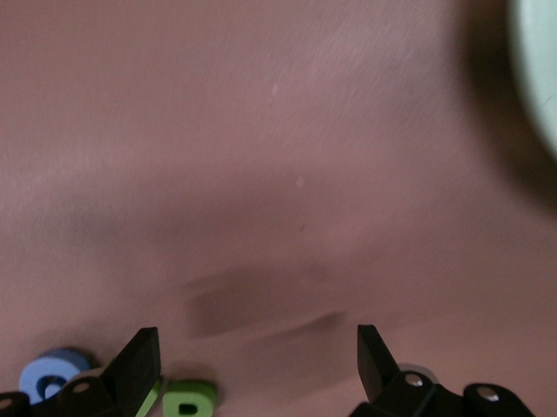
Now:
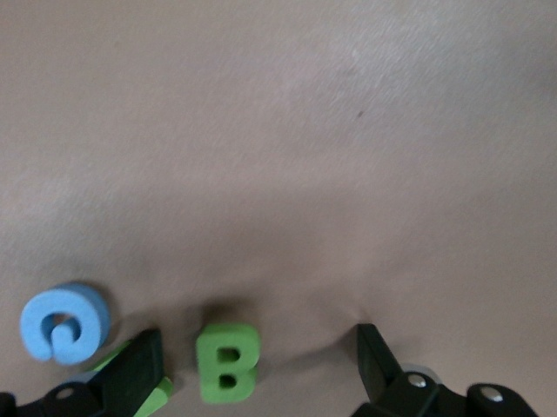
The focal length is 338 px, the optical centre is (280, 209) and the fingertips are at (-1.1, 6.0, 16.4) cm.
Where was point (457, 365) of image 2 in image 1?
out of view
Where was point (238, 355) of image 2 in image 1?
[196, 410]
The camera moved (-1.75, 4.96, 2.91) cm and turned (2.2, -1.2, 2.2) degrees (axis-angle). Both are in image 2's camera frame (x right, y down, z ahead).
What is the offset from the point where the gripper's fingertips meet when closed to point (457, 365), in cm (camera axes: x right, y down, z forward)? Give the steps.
Match in image 1: out of view, so can't triangulate
Depth by eye ≈ 14.6 cm
Right of the camera = (x − centre x) × depth / focal length = (457 − 280) × 14.6 / 338 = 7.6 cm
Down from the camera = (y − centre y) × depth / focal length = (365 − 209) × 14.6 / 338 = 6.7 cm
From the fingertips = (right, down, depth) − fingertips = (7.6, 6.7, 14.6) − (-1.1, 6.0, 16.4) = (8.7, 0.7, -1.8) cm
Between the fingers? no
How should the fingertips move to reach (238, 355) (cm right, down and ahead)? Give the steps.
Match in image 1: (196, 410)
Lens distortion: small
Corrected for the turn = (196, 410) rotated by (-2.2, 1.2, -2.2) degrees = (210, 430)
Parallax in y = 430 − 355 = 75 px
Pixels from centre = 430 − 209 = 221 px
Depth = (focal length × move down − pixels from centre × move ahead) / parallax = (338 × 4.96 − 221 × 2.91) / 75 = (1676.48 − 643.11) / 75 = 1033.37 / 75 = 13.8 cm
Right of the camera = (x − centre x) × depth / focal length = (238 − 280) × 13.8 / 338 = -1.7 cm
Down from the camera = (y − centre y) × depth / focal length = (355 − 209) × 13.8 / 338 = 6.0 cm
From the fingertips = (right, down, depth) − fingertips = (-1.7, 6.0, 13.8) − (-1.1, 6.0, 16.4) = (-0.6, 0.0, -2.6) cm
Between the fingers? yes
